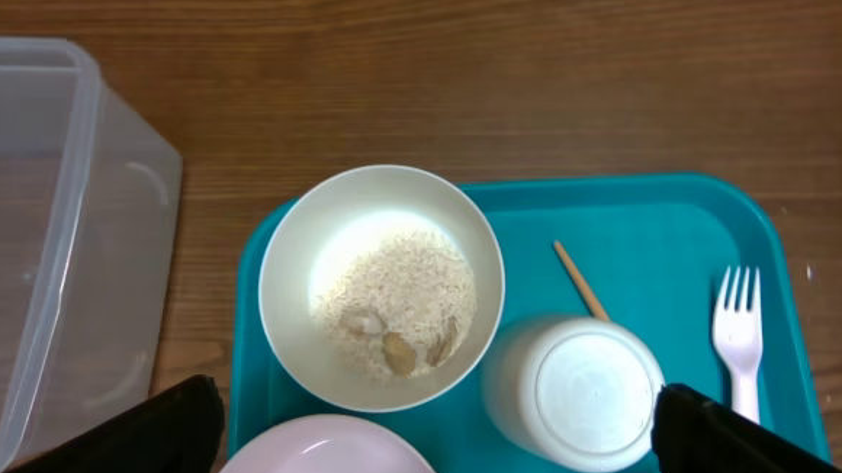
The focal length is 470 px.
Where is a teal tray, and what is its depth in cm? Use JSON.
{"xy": [652, 231], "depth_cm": 27.6}
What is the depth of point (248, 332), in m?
0.259
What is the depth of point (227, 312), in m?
0.276
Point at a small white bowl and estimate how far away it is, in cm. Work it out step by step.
Pixel: (572, 372)
Edges: (555, 462), (584, 318)
Size in pixels = sqrt((584 - 555)**2 + (462 - 318)**2) = 147 px
Real size ~ 5.4 cm
Depth = focal length * real size / size in pixels = 470 * 5.4 / 147 = 17.3 cm
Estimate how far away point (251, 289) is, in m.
0.263
